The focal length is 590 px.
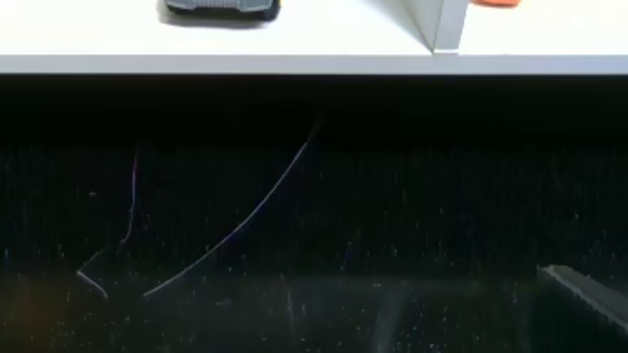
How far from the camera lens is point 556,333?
9.6 centimetres

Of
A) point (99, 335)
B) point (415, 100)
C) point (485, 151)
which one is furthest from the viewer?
point (415, 100)

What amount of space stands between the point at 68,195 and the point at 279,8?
0.553 feet

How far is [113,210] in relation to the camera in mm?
334

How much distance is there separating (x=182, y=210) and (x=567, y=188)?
0.755 feet

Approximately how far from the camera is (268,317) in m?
0.288

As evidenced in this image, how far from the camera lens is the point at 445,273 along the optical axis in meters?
0.322

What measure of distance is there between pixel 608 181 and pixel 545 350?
0.330m

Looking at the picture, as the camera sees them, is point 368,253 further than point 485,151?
No

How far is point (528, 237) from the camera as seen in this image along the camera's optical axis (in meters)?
0.349

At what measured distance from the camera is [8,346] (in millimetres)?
258

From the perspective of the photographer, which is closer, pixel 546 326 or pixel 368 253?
pixel 546 326

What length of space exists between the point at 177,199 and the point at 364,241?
110 millimetres

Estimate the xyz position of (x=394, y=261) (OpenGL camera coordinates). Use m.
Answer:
(0.040, -0.043, -0.325)

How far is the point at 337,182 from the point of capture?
372 mm

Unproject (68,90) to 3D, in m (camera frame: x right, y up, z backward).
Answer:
(-0.192, 0.067, -0.435)

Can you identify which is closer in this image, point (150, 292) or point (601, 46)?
point (150, 292)

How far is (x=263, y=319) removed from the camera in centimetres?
28.7

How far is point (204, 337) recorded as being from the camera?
275mm

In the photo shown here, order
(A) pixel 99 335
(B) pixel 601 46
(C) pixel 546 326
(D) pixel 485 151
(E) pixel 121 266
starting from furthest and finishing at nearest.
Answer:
(D) pixel 485 151, (B) pixel 601 46, (E) pixel 121 266, (A) pixel 99 335, (C) pixel 546 326

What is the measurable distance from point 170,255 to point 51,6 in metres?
0.163

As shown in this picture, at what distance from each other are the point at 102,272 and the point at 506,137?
0.918 ft

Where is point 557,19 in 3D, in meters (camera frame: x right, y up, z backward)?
(0.137, 0.091, -0.360)
